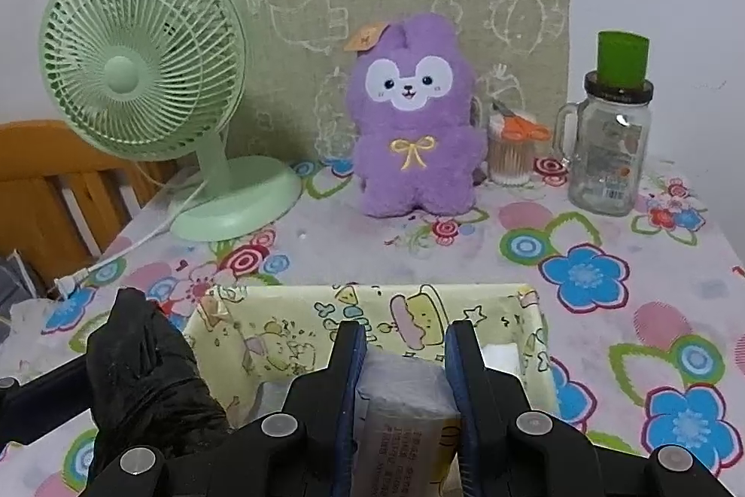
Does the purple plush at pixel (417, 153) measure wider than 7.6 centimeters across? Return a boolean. true
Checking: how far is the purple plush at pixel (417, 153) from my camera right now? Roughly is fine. approx. 0.46 meters
